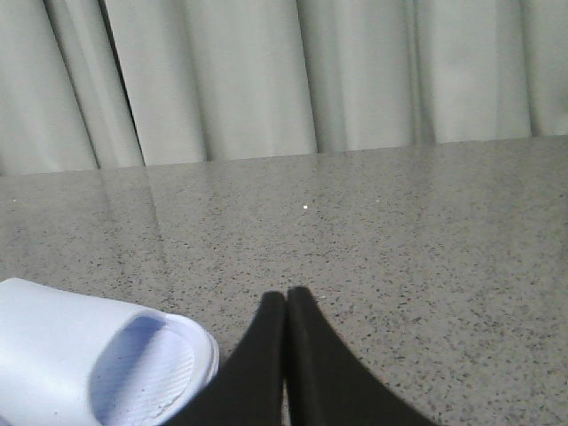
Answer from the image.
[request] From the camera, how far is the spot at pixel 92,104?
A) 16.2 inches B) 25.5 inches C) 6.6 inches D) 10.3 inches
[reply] B)
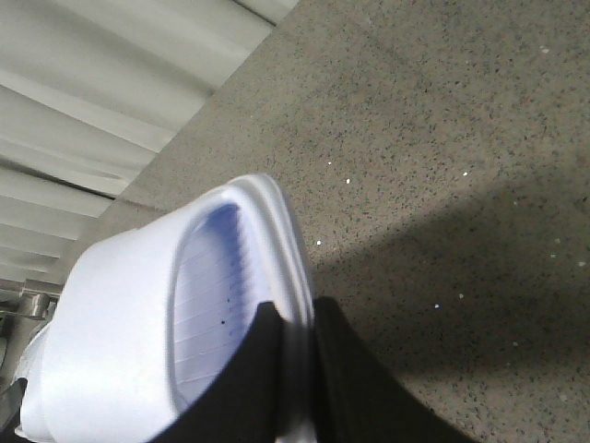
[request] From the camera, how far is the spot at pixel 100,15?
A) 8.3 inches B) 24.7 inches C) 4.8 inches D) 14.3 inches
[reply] B)
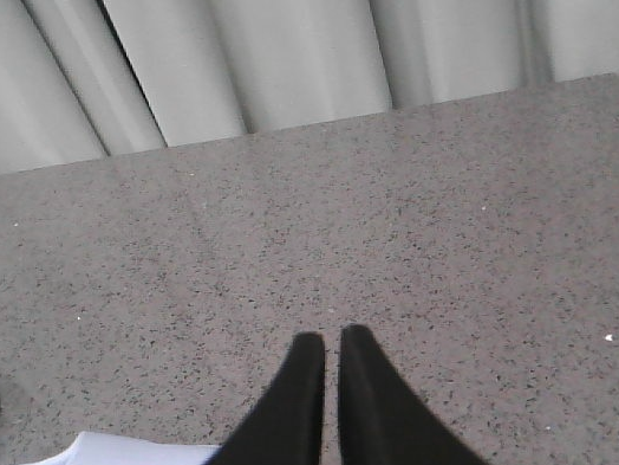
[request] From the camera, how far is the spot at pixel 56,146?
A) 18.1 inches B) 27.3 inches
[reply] B)
